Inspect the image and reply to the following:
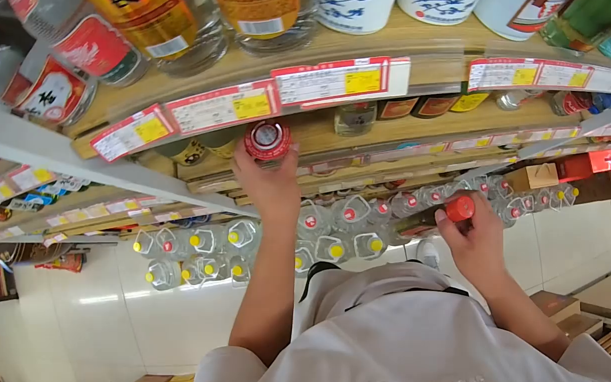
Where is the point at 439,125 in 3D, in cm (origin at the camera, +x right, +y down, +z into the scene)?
(24.4, -12.5, 52.2)

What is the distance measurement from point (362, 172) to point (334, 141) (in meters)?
0.298

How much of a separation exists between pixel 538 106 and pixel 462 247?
1.435ft

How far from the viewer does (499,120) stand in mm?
519

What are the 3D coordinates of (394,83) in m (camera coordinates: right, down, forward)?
(0.076, -0.095, 0.248)

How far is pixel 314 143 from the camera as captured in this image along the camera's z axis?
541mm

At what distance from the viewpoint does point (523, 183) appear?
114.3 centimetres

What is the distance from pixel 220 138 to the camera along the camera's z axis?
446 millimetres

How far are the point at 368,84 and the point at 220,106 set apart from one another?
0.126m

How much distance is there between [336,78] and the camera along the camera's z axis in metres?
0.237

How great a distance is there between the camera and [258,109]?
0.836ft

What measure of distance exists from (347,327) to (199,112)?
0.923 feet

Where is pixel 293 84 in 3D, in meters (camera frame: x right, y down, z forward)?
(-0.011, -0.087, 0.240)

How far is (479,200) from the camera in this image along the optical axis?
0.341 metres

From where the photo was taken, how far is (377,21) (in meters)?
0.220

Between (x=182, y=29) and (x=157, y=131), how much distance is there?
10.6cm

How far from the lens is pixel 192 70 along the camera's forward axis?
0.778 feet
